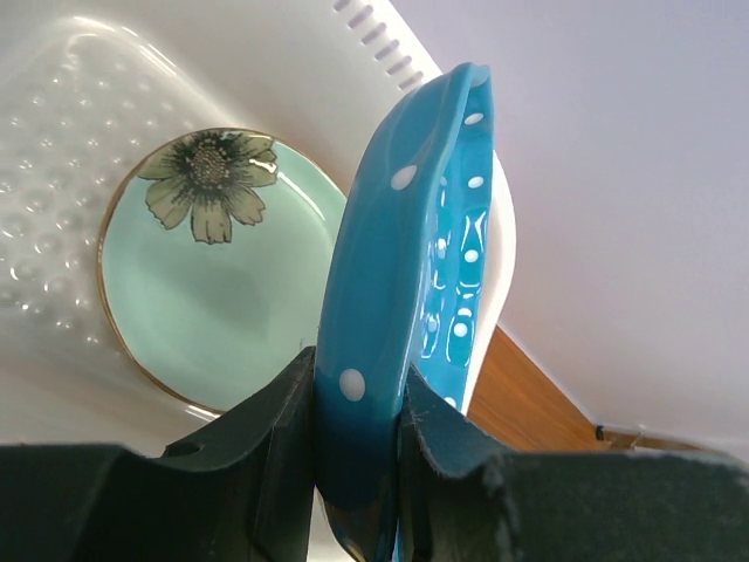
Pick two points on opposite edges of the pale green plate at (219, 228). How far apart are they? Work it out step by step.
Actual span ~ 18.4 cm
Opposite edges: (183, 400), (241, 131)
Span in pixels = sqrt((241 - 183)**2 + (400 - 131)**2) = 275 px
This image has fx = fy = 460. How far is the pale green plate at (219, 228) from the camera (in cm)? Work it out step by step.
Depth = focal length * actual span / span in pixels = 460 * 18.4 / 275 = 30.8 cm
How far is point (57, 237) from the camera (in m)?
0.27
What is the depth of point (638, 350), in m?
0.50
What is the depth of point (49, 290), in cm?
26.5
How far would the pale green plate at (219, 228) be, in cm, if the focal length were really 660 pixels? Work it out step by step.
Depth = focal length * actual span / span in pixels = 660 * 18.4 / 275 = 44.2 cm
